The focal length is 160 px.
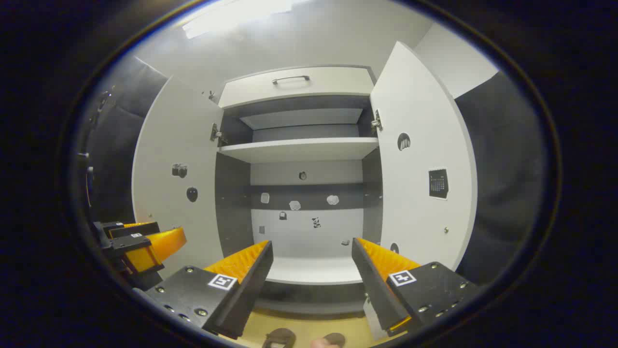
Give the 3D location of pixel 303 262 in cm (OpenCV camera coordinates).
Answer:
(-2.3, 34.9, 49.0)

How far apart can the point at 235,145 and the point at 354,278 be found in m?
0.557

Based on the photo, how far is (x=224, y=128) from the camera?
0.422 meters

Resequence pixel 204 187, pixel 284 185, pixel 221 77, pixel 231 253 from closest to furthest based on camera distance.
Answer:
1. pixel 204 187
2. pixel 231 253
3. pixel 284 185
4. pixel 221 77

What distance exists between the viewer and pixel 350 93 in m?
0.362

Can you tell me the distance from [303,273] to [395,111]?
55.3 cm

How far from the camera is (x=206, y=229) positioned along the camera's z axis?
328 millimetres

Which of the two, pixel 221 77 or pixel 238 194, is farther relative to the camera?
pixel 221 77

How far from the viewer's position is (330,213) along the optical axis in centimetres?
61.1

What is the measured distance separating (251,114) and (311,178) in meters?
0.365

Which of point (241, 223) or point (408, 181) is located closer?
point (408, 181)

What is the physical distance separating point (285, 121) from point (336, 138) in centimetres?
29.9

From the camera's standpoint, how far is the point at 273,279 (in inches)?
14.17

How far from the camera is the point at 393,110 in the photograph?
0.262 meters

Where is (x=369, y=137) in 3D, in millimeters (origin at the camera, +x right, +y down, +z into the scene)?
(148, -113, 361)

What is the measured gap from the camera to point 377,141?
0.364 meters

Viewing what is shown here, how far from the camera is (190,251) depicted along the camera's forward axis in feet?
0.792

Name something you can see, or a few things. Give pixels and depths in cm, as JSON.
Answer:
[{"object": "shoe cabinet", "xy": [299, 150], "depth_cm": 43.3}]
